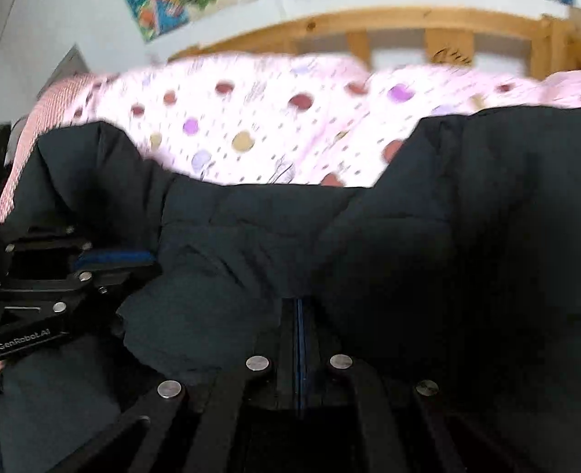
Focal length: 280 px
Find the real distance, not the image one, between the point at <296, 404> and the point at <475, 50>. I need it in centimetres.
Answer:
Best guess: 76.0 centimetres.
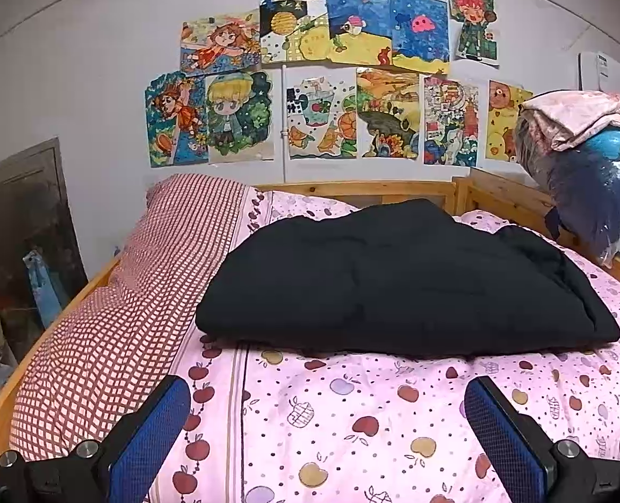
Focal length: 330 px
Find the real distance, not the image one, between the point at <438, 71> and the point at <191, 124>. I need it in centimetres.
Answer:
Best guess: 100.4 centimetres.
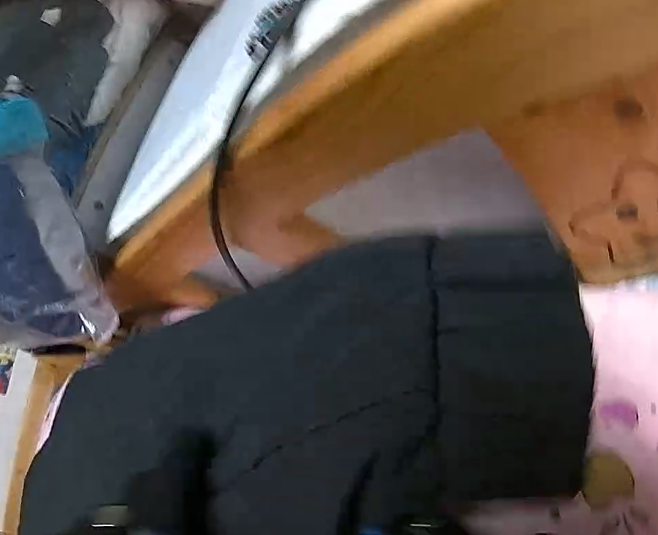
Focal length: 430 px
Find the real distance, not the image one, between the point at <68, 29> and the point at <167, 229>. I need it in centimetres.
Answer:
Best guess: 26.3 centimetres.
